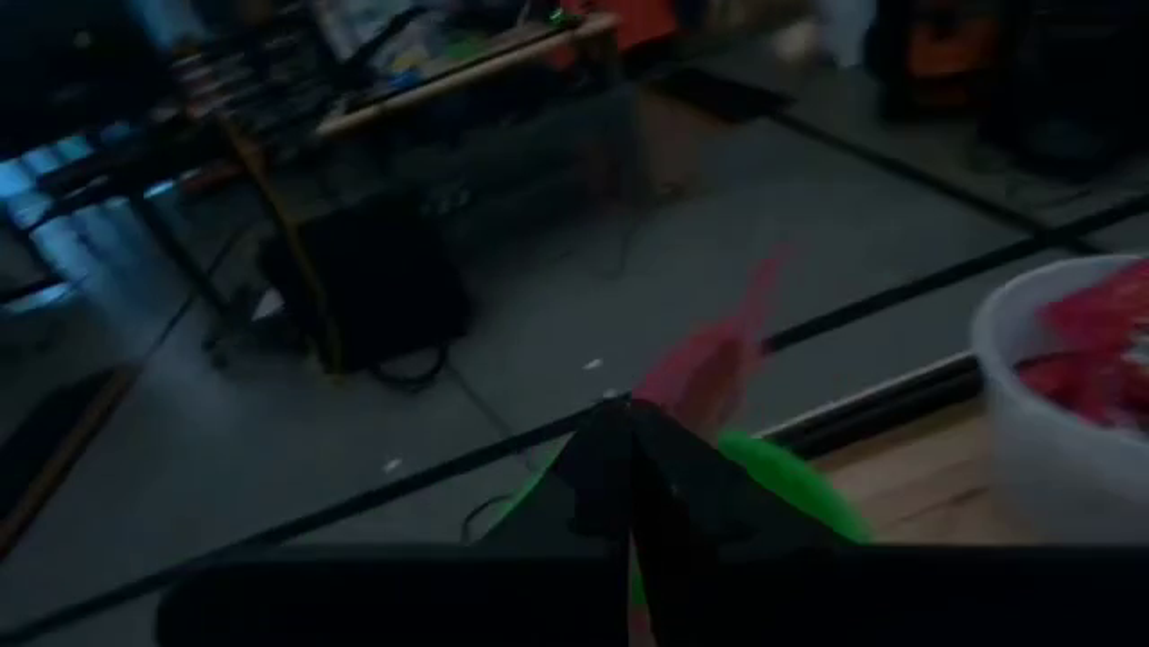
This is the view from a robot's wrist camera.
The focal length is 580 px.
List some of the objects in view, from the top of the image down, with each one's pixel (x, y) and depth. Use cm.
- wooden workbench: [521, 45], 244.8 cm
- black mat: [726, 101], 351.4 cm
- red plastic package: [1096, 381], 28.7 cm
- black mat: [42, 452], 246.7 cm
- white plastic bucket: [1072, 478], 26.0 cm
- wooden workbench: [927, 480], 36.9 cm

